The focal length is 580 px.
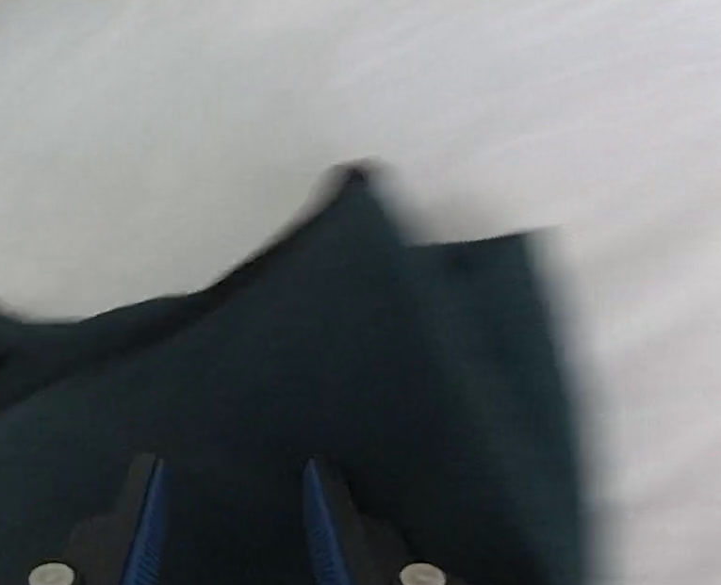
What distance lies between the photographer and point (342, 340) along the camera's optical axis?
5.89 inches

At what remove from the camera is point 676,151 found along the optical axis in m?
0.163

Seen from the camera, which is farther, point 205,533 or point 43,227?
point 43,227

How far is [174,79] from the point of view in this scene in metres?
0.335

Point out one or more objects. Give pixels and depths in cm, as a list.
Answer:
- sweater (281, 382): 15.1 cm

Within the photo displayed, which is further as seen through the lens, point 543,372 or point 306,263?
point 306,263

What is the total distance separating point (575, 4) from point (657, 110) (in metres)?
0.084

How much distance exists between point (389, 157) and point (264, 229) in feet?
0.176

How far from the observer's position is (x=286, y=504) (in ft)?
0.442

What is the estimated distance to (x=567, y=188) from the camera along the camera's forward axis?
0.171 metres

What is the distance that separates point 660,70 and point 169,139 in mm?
238

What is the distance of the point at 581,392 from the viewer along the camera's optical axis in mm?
133

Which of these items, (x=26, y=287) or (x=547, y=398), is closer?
(x=547, y=398)

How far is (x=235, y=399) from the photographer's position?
15.3 cm

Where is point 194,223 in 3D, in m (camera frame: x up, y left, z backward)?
(0.029, 0.068, -0.235)

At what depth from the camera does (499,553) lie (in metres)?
0.112

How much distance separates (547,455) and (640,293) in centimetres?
5.2

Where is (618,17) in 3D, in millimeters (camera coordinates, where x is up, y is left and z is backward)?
(115, -115, -212)
